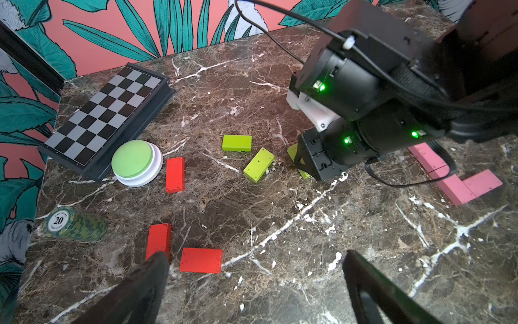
- Which side of the frame, left or right, would you cut away to lose the lime green block located at (261, 161) while keeping the green-topped button located at (132, 159)?
- Right.
- If the gripper pushed the red block located at (200, 260) sideways away from itself, which way would the red block located at (200, 260) slide, left or right, from the camera's view?
- Left.
- The green-topped button located at (132, 159) would linger in the frame longest under a pan in which direction, left or right?
- Left.
